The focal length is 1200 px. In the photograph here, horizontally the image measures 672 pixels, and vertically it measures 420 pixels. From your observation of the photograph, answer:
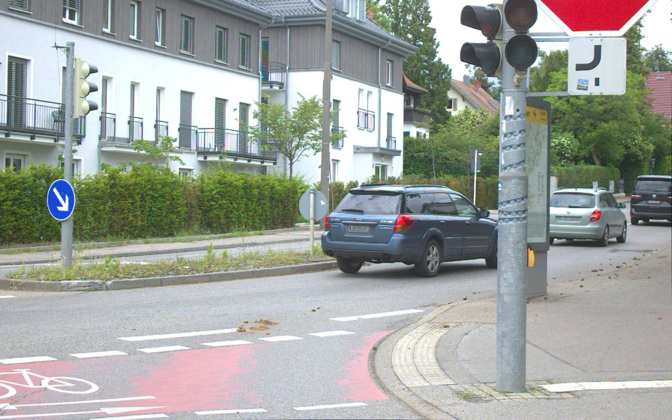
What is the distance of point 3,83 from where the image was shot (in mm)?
37258

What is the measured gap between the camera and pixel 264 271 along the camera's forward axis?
19300mm

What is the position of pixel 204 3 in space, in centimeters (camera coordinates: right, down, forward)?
(-524, -817, 4877)

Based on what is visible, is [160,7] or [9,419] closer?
[9,419]

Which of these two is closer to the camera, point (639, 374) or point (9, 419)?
point (9, 419)

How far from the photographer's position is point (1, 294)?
16487mm

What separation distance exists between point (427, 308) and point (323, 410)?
693cm

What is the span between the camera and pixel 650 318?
13.4m

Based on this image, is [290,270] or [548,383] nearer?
[548,383]

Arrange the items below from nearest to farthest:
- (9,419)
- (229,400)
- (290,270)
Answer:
(9,419) < (229,400) < (290,270)

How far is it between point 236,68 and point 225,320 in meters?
38.0

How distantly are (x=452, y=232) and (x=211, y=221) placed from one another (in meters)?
16.9

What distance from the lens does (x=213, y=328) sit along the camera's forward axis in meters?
12.9

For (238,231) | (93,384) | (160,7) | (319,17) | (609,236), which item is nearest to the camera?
(93,384)

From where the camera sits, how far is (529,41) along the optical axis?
8719 mm

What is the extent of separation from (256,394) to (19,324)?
5068 millimetres

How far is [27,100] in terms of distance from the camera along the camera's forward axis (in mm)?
38517

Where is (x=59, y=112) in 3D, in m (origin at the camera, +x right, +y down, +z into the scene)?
(-9.11, -3.07, 39.84)

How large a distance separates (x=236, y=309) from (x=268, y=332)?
2.24 m

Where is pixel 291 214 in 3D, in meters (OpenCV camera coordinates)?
(-1.42, 0.30, 39.66)

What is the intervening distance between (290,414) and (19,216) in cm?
2310

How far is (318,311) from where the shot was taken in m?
14.6

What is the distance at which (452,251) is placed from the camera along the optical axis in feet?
65.8
